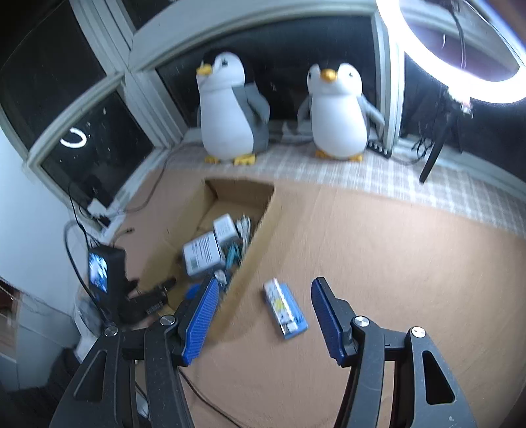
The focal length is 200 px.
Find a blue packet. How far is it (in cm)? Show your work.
Location: (284, 308)
Endpoints: (272, 313), (296, 301)
Apparent size = √((296 − 272)² + (313 − 301)²) = 27 px
Real size ≈ 3.7 cm
Depth = focal length × real size ÷ apparent size = 200 × 3.7 ÷ 27 = 27.4 cm
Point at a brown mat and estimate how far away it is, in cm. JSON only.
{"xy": [362, 263], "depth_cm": 28.0}
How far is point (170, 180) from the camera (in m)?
0.544
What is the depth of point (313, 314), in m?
0.263
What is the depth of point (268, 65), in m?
0.375
